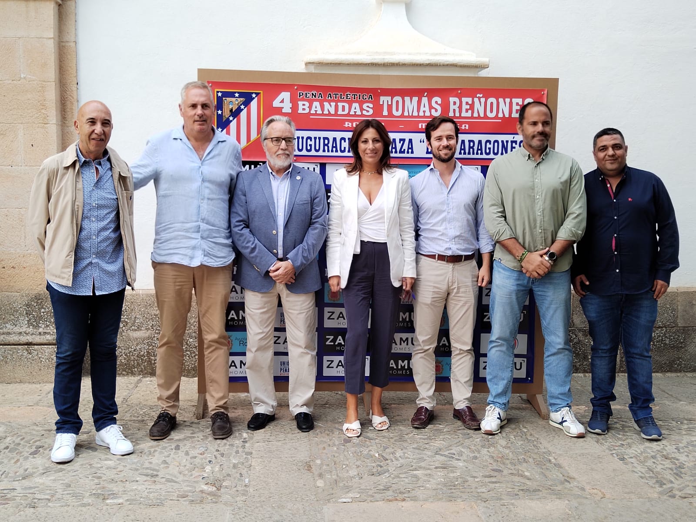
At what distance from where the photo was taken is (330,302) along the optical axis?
4.62 metres

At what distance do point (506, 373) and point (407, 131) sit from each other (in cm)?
181

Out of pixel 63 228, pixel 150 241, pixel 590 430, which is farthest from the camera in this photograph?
pixel 150 241

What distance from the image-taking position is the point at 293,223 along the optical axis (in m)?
4.15

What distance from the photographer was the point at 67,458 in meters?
3.60

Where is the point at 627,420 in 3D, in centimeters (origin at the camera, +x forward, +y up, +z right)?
(446, -111, 194)

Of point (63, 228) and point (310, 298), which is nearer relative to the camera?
point (63, 228)

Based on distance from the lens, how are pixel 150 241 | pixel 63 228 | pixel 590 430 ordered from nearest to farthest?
pixel 63 228 < pixel 590 430 < pixel 150 241

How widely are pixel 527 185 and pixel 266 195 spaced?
1675 mm

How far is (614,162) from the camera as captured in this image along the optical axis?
4.09m

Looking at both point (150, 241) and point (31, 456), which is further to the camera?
point (150, 241)

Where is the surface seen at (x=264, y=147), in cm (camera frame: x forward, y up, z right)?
(419, 74, -54)

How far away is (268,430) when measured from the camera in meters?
4.21

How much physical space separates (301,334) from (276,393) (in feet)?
3.17

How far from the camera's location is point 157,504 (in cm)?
316

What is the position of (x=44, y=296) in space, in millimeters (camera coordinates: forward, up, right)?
(5402, -302, -2555)

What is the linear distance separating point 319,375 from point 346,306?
73 cm

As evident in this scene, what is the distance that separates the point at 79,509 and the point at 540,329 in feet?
10.5

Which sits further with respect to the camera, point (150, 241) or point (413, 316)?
point (150, 241)

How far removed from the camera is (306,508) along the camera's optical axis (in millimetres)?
3150

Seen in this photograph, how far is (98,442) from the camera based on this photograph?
153 inches

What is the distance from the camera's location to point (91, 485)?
10.9 feet

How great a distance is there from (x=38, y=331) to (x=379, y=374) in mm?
3062
